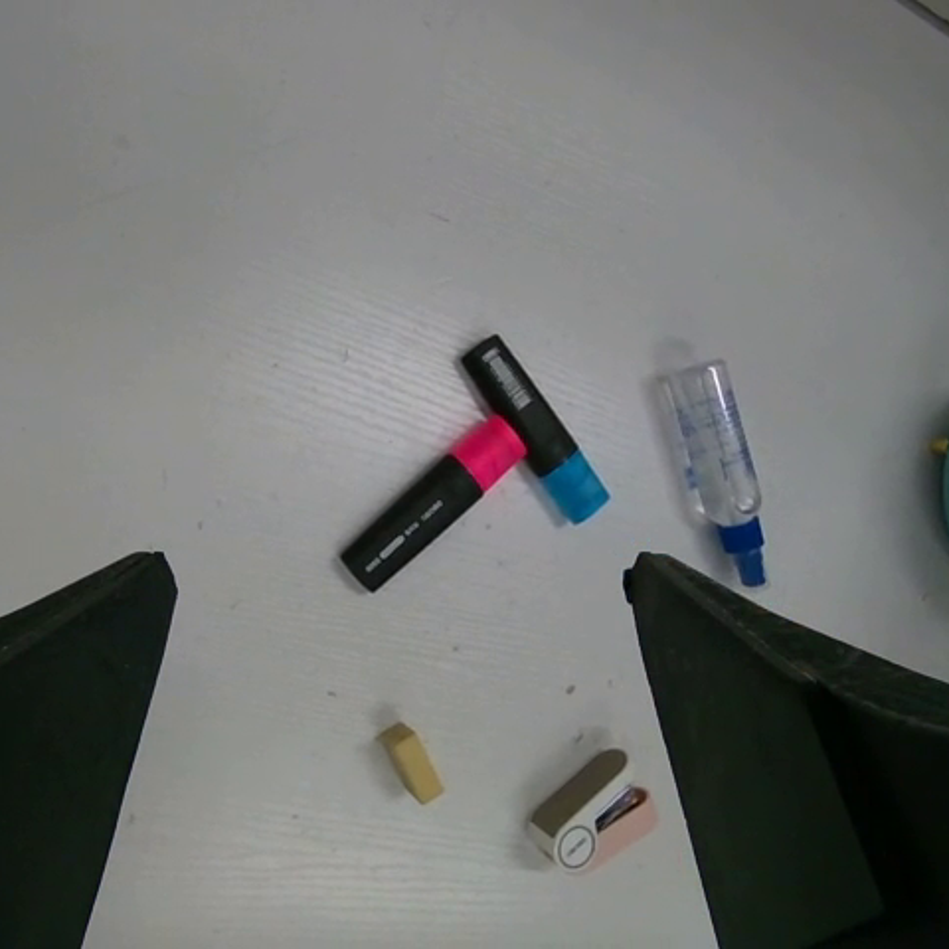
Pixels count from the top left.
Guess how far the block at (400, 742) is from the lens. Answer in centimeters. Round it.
35 cm
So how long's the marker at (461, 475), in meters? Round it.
0.11 m
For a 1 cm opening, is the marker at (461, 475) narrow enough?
no
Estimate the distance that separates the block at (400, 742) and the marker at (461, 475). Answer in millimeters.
127 mm
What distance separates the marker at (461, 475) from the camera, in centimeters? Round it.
37 cm
